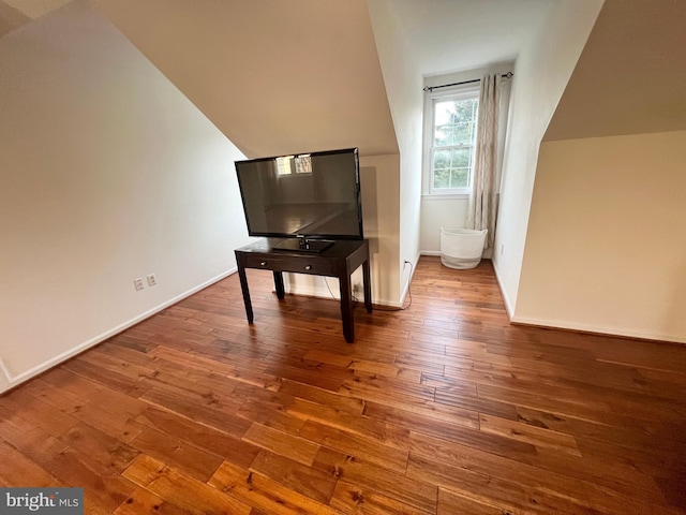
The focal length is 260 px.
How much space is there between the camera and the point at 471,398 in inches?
56.5

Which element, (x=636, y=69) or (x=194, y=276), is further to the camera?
(x=194, y=276)

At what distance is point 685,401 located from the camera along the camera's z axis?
135 centimetres

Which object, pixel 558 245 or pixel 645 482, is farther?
pixel 558 245

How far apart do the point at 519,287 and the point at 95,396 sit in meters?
3.02

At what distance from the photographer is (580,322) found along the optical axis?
76.6 inches

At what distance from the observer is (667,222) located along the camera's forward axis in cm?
163

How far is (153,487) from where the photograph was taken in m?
1.11

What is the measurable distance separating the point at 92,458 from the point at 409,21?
3.27 m

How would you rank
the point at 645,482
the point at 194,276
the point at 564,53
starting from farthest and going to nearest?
the point at 194,276, the point at 564,53, the point at 645,482

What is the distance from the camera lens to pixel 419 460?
3.75 feet

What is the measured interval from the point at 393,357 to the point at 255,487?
1.03 metres

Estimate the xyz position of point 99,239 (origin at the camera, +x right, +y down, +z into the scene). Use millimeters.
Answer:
(-1998, -145, 2125)

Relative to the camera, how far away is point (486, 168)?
317cm

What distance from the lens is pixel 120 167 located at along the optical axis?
2.25 metres

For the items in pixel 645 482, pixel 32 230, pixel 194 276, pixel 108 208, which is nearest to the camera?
pixel 645 482

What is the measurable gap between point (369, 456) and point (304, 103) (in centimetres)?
202

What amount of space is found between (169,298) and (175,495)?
6.78ft

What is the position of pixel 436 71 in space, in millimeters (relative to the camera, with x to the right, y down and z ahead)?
(1084, -2149, 2998)

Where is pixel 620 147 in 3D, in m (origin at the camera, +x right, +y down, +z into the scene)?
(1.70, -0.67, 1.59)

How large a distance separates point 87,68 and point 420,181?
3.36 m

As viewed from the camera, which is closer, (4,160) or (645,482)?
(645,482)

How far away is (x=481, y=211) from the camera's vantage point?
131 inches
